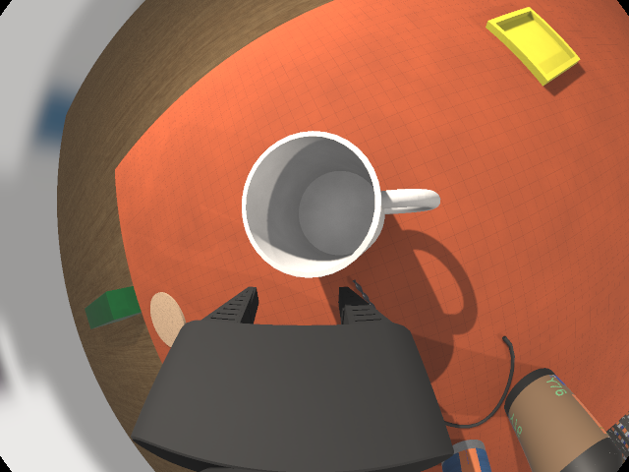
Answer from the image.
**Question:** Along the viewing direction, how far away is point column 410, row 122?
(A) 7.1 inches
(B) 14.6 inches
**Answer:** A

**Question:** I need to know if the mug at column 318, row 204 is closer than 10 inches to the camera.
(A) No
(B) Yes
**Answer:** B

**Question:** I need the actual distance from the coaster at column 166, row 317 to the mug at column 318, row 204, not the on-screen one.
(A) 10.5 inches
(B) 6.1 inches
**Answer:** A

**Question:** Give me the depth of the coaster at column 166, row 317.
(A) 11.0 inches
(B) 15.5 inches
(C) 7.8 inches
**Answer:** A

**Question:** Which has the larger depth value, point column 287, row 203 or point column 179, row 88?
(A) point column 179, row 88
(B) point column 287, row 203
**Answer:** A

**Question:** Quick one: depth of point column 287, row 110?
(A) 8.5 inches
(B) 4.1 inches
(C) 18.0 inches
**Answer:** A

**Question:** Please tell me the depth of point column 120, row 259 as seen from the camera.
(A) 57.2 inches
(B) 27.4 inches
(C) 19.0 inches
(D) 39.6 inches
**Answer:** A

